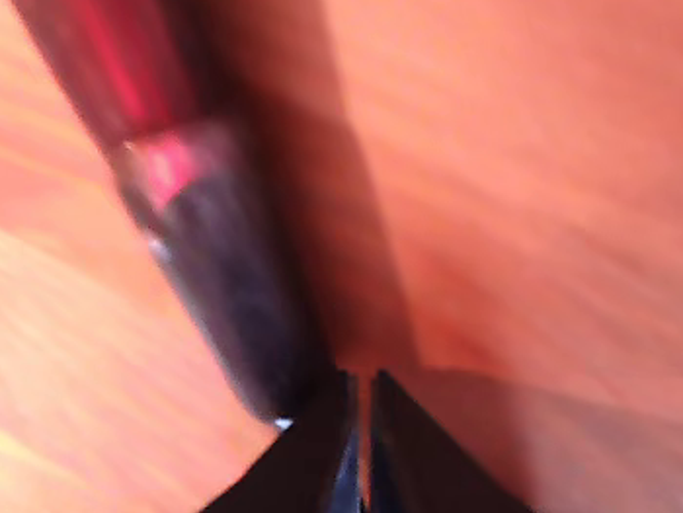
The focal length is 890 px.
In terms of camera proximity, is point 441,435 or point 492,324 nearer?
point 441,435

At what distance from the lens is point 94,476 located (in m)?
0.18

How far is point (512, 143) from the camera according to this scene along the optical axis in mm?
127

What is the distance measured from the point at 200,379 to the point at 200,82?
2.39 inches

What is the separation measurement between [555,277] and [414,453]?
41 millimetres

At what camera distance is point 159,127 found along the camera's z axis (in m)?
0.13

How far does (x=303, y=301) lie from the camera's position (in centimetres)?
13.9

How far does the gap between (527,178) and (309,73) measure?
0.122 ft

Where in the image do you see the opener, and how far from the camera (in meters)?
(131, 75), 0.124 meters

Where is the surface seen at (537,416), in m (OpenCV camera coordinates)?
(0.031, 0.025, 0.140)

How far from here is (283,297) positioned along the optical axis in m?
0.14

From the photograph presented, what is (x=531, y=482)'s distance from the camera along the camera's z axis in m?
0.14

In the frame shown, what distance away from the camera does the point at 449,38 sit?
12.5 cm

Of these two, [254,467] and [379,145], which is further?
[379,145]

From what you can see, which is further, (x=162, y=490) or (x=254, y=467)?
(x=162, y=490)

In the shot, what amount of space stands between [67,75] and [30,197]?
44mm

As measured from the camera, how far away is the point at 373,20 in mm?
129

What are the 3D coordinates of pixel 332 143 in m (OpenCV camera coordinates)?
(-0.001, -0.018, 0.138)
